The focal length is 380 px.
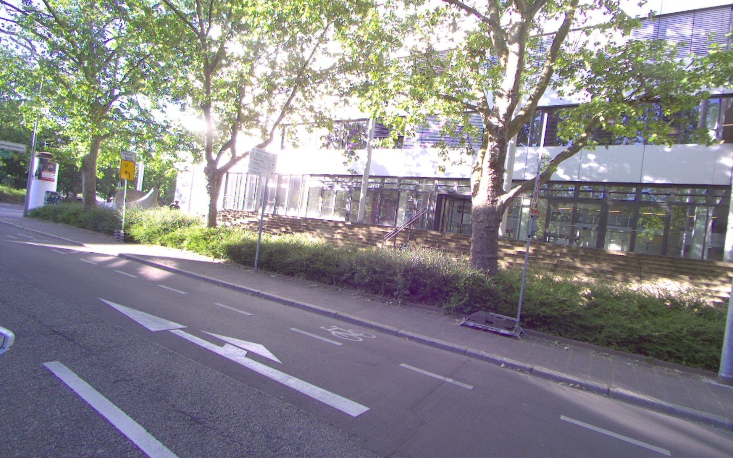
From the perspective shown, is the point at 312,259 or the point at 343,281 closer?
the point at 343,281

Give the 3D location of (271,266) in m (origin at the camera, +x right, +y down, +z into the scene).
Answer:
(-2.91, 0.78, 11.33)

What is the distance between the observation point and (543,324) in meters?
7.47

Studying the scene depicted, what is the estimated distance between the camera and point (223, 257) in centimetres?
1269

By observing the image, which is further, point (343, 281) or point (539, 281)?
point (343, 281)

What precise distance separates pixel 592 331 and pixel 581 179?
13.6 m

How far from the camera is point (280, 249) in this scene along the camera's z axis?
11690 mm

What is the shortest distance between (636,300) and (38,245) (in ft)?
54.2

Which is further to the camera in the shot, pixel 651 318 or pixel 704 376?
pixel 651 318

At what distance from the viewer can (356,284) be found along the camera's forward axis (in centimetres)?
994

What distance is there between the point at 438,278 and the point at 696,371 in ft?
15.1

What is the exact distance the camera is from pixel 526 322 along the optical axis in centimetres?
761

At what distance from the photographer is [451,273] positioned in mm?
8560

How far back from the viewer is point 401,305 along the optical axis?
28.8 feet

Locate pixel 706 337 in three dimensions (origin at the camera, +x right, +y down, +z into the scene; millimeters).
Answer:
(5765, 1606, 6421)

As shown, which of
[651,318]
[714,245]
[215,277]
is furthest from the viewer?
[714,245]

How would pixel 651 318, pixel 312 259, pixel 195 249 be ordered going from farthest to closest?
1. pixel 195 249
2. pixel 312 259
3. pixel 651 318

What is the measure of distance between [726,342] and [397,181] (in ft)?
79.7

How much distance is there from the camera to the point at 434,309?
8423 millimetres

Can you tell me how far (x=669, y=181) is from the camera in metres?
16.6

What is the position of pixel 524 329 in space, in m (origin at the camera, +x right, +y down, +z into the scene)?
(3.10, 1.72, 7.46)

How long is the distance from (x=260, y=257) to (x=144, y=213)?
32.1 feet

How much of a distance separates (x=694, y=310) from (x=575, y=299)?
2.07 meters
